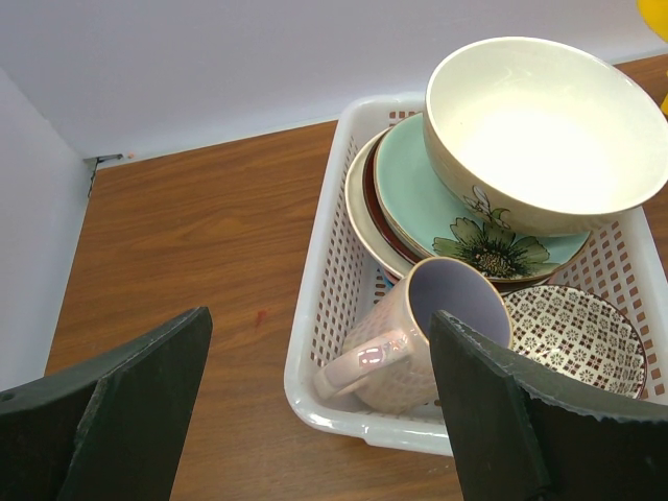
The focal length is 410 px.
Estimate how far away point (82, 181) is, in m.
0.598
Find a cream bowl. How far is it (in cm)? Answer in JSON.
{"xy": [546, 140], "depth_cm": 34.3}
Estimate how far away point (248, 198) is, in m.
0.525
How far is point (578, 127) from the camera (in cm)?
34.1
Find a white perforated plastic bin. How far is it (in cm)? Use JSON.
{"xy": [618, 268], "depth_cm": 32.0}
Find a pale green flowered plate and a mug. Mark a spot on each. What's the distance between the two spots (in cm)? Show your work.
Pale green flowered plate: pixel (432, 221), depth ≈ 35.2 cm
Mug: pixel (383, 365), depth ≈ 25.2 cm
Difference across the image ≈ 11.1 cm
Depth difference = 35.2 - 25.2 = 10.0 cm
Total distance = √(difference across the image² + depth difference²) = √(11.1² + 10.0²) = 14.9 cm
